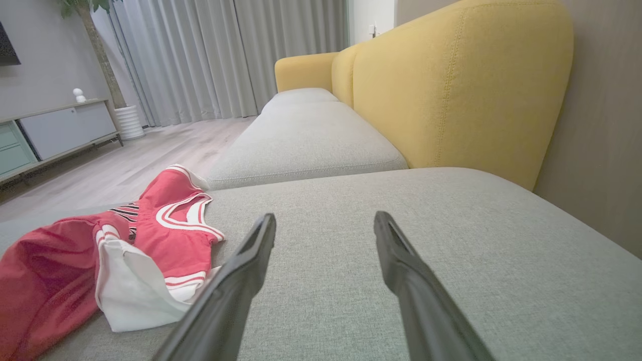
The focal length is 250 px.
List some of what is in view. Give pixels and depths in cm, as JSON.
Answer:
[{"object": "sofa", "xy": [311, 136], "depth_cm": 78.0}, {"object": "low cabinet", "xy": [60, 128], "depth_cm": 193.2}, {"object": "ribbed white pot", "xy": [129, 122], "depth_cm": 280.7}, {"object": "light wood floor", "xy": [151, 151], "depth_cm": 232.3}, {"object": "plant", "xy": [98, 49], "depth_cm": 256.9}]

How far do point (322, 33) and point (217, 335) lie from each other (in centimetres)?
385.6

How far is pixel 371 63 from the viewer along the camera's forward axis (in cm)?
105.6

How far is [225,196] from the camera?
421 millimetres

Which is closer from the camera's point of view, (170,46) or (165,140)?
(165,140)

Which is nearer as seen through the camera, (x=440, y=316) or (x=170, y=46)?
(x=440, y=316)

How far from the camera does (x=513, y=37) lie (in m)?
0.47

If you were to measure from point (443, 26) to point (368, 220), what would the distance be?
0.49m

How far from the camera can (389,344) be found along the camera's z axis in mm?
184

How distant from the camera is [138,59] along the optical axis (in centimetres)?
317.2

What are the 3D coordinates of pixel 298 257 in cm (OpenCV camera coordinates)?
(-2.5, 6.1, 26.4)

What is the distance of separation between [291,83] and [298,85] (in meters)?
0.08

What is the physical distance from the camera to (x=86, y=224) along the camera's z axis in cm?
23.7

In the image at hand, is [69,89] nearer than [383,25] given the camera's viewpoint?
No

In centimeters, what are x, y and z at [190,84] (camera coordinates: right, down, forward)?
(-182.4, -160.7, 339.2)

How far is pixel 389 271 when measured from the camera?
0.279 ft

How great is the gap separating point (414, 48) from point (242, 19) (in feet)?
10.99

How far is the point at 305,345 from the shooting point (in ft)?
0.61
